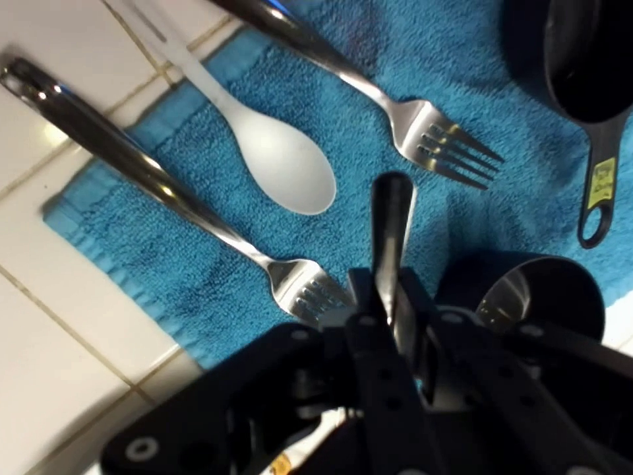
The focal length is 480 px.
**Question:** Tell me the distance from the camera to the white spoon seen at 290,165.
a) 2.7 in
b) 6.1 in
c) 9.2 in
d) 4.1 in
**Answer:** c)

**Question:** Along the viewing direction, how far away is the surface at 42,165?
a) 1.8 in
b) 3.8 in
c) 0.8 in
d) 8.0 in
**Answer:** d)

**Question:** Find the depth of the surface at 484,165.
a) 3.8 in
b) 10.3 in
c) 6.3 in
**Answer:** b)

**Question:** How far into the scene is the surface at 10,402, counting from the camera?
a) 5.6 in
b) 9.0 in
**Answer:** b)

